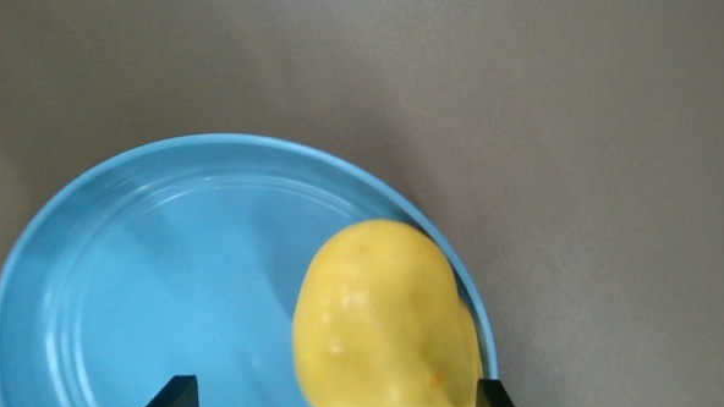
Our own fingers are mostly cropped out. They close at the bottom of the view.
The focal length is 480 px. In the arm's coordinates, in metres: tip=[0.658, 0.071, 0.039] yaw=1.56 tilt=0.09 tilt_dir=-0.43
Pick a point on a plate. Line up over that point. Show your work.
Plate: pixel (162, 267)
Going straight down, the gripper lands at: (341, 389)
Error right in the image ≈ -0.076 m
Error up in the image ≈ 0.034 m
Image right, in the arm's axes = (cos(yaw), sin(yaw)) = (cos(1.56), sin(1.56)) = (0.011, 1.000)
Image up, in the arm's axes = (-sin(yaw), cos(yaw)) = (-1.000, 0.011)
Move = error right * image right + error up * image up = -0.076 * (0.011, 1.000) + 0.034 * (-1.000, 0.011) = (-0.035, -0.076) m
Target = tip + move = (0.658, 0.071) + (-0.035, -0.076) = (0.623, -0.005) m
Distance to move = sqrt((-0.035)^2 + (-0.076)^2) = 0.084 m
Lined up to begin with (within 0.02 m)? 0.084 >= 0.02, so no
